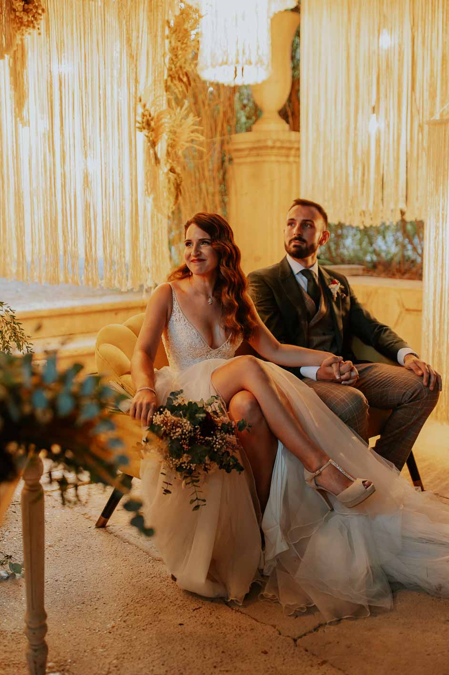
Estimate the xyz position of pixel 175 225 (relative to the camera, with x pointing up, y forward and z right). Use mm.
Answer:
(658, 4468, -290)

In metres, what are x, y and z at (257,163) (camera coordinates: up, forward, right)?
(1.03, 4.49, 0.20)

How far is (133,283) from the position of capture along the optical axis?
3.11 metres

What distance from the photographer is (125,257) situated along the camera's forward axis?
3053 millimetres

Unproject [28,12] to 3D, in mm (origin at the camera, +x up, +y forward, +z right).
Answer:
(1115, 2587, -674)

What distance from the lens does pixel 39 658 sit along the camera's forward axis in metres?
1.85

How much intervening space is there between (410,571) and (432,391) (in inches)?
33.0

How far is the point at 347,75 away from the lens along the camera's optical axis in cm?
331

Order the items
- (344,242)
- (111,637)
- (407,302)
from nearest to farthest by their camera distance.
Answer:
(111,637), (407,302), (344,242)

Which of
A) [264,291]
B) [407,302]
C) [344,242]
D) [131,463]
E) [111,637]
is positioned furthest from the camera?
[344,242]

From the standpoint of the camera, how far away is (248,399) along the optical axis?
2.42 meters

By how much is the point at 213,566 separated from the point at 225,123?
3.01 m

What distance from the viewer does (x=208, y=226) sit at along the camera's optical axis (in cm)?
273

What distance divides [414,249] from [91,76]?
9.01 feet

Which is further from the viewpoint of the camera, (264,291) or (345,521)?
(264,291)

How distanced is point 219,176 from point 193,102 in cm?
47

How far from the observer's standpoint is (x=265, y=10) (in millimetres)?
3250

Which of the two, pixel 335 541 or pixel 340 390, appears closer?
pixel 335 541

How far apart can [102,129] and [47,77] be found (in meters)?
0.28

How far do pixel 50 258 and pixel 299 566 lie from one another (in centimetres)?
142

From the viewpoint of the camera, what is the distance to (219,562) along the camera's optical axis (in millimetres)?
2319

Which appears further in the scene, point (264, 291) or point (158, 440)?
point (264, 291)

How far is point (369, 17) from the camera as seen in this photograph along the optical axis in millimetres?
3168
